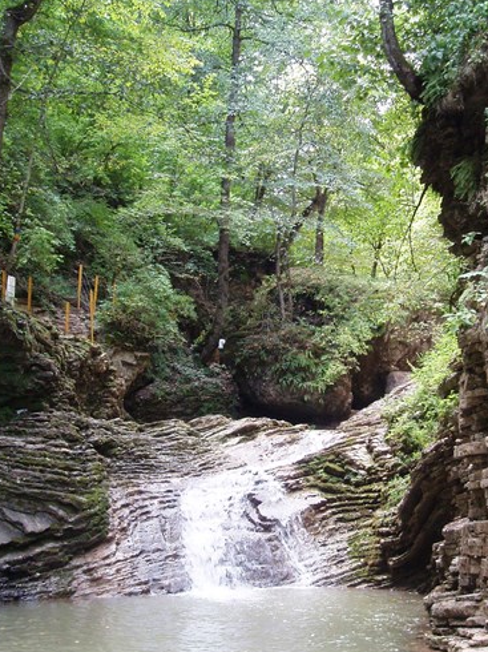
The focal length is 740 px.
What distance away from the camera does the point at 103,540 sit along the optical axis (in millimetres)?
13540

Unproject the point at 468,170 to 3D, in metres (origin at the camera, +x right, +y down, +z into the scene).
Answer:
(2.91, -2.00, 9.51)

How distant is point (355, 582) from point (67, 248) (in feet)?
47.9

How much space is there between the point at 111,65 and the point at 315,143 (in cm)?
969

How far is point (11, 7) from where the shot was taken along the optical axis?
49.8 ft

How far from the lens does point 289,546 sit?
1455cm

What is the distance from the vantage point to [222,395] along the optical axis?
23.8 meters

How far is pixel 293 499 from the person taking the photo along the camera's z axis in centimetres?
1563

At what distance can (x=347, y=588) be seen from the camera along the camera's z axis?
13377 millimetres

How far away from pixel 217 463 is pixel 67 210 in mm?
8666

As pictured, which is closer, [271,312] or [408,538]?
[408,538]

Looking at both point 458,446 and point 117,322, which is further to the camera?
point 117,322

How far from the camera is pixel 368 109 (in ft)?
57.2

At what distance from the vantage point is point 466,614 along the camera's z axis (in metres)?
7.85

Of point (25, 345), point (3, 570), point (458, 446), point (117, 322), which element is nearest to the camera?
point (458, 446)

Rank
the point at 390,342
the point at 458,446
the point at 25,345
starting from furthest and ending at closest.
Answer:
1. the point at 390,342
2. the point at 25,345
3. the point at 458,446

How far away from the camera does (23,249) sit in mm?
18760

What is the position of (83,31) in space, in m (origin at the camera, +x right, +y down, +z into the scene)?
(-3.76, -6.89, 17.45)

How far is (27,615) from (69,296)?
12874mm

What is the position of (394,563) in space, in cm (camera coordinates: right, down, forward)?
(276, 436, 1353)

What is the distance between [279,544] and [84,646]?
22.5ft

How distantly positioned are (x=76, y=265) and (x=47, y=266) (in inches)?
175
